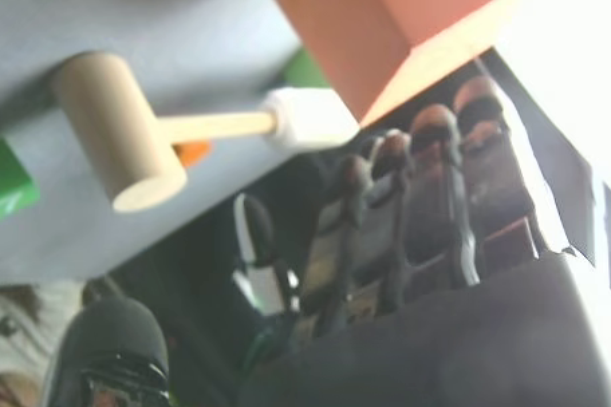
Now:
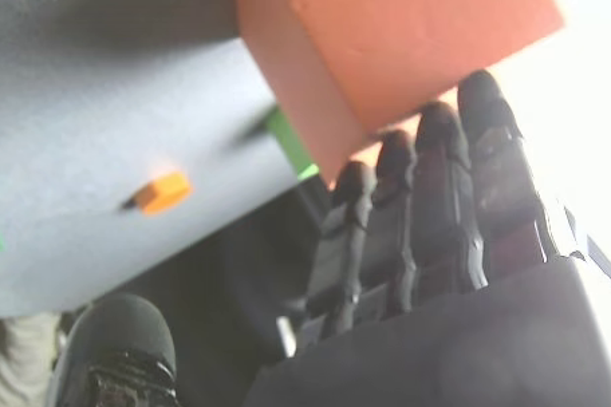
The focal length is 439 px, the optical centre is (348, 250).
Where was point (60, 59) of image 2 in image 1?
out of view
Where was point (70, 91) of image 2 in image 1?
[101, 34]
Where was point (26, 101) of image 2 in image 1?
[60, 44]
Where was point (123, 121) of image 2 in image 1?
[150, 69]
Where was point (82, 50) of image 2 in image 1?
out of view
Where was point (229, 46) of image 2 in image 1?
out of view
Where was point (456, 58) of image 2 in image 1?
out of view
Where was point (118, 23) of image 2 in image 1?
out of view
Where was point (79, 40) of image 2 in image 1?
out of view
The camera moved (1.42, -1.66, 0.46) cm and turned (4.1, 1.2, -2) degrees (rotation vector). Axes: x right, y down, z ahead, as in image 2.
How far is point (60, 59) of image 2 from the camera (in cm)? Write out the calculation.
Same point in image 1: out of view, so can't triangulate
Depth ≈ 19.2 cm
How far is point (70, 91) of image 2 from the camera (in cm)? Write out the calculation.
Same point in image 1: (101, 34)
Lens distortion: small
With the camera's turn undone = (101, 34) rotated by (-4.1, -1.2, 2) degrees = (104, 61)
Disparity in x = 104 − 70 = 34 px
Pixels from centre = 104 − 348 = -244 px
Depth = (focal length × move right − pixels from centre × move ahead) / disparity = (439 × 1.42 − (-244) × 0.46) / 34 = (623.38 − (-112.24)) / 34 = 735.62 / 34 = 21.6 cm
